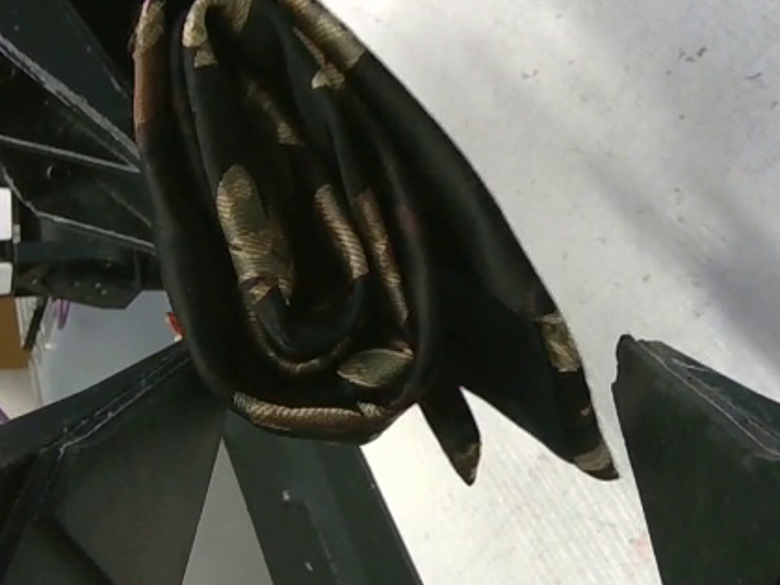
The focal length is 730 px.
### Distance from the end of the fingers to the fabric at (350, 279), please. Give it in m. A rough figure will do.
0.03

